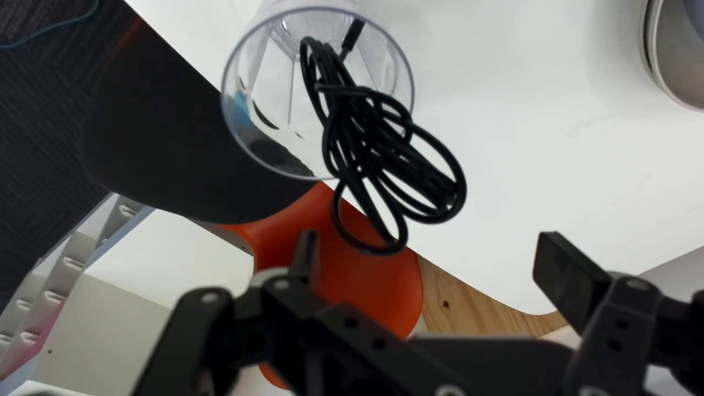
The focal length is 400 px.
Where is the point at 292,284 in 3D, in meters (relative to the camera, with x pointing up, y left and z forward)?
(-0.024, 0.017, 0.115)

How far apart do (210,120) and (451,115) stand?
47.0 centimetres

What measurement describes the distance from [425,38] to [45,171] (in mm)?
1374

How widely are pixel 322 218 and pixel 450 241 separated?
1.245 feet

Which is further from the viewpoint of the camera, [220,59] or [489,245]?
[489,245]

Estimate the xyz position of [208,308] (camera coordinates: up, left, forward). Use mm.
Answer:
(-28, 37, 102)

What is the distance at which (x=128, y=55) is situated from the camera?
0.621m

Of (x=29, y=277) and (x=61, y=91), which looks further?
(x=29, y=277)

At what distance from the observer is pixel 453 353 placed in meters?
0.090

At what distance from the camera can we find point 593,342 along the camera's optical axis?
0.085m

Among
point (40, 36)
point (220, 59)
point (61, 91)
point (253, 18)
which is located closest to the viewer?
point (253, 18)

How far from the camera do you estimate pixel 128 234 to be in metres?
0.908

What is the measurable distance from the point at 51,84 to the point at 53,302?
1.987 ft

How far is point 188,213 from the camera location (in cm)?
84.7

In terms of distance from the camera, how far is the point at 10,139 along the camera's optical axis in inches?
46.18

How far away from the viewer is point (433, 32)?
32.9 cm

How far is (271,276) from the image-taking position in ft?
0.388
